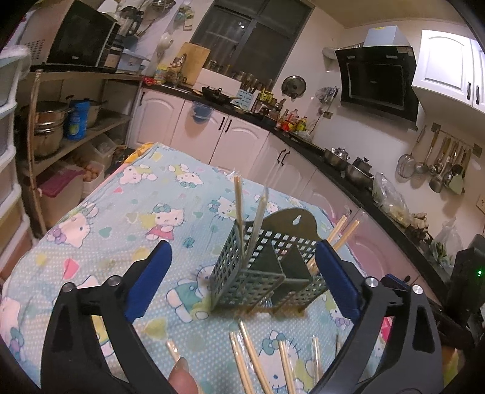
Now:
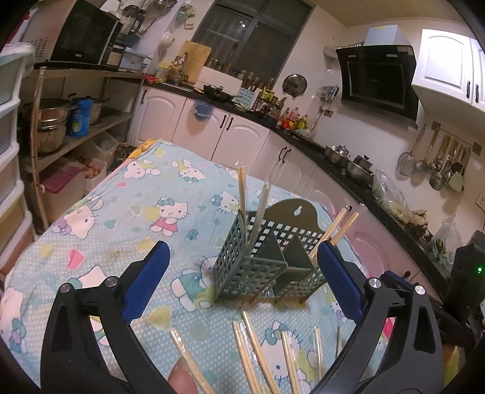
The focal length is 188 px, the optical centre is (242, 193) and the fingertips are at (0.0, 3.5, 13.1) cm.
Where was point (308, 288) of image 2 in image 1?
[307, 298]
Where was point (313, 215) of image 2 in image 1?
[312, 223]
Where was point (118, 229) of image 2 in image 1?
[113, 237]
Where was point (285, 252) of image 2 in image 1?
[283, 262]
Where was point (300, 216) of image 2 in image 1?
[299, 226]
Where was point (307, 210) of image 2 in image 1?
[306, 219]
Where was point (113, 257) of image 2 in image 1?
[108, 267]
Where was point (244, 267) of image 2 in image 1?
[240, 279]
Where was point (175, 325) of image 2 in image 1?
[172, 336]
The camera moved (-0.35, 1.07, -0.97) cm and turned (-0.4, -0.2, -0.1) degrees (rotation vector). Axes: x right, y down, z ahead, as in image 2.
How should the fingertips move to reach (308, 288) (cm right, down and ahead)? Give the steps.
Match in image 1: (307, 298)
Lens distortion: too large to triangulate
Depth by eye ≈ 27.3 cm
Right of the camera ≈ 11.2 cm
Down from the camera ≈ 16.2 cm
Offset = (right, down, depth) - fingertips = (11.2, 16.2, 27.3) - (0.0, 3.5, 13.1) = (11.2, 12.7, 14.2) cm
Is that point where the fingertips would close? no
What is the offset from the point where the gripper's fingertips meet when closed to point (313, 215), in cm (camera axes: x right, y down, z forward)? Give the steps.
Match in image 1: (312, 223)
Lens distortion: small
With the camera's turn undone = (312, 223) rotated by (0.4, 0.2, 0.1) degrees = (313, 222)
Parallax in y = 222 - 215 = 7 px, too small to triangulate
Depth by eye ≈ 27.9 cm
Right of the camera ≈ 11.2 cm
Down from the camera ≈ 3.4 cm
Offset = (right, down, depth) - fingertips = (11.2, 3.4, 27.9) - (0.0, 3.5, 13.1) = (11.2, -0.1, 14.8) cm
Is that point where the fingertips would close? no
